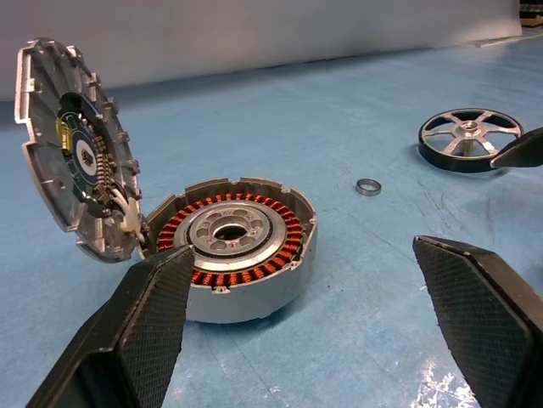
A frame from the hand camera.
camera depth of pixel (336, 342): 15.3 centimeters
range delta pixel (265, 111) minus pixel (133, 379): 34.9 centimeters
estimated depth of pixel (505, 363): 6.5 centimeters
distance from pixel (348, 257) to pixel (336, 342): 6.0 centimeters
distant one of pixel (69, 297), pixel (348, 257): pixel (348, 257)
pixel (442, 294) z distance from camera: 8.9 centimeters
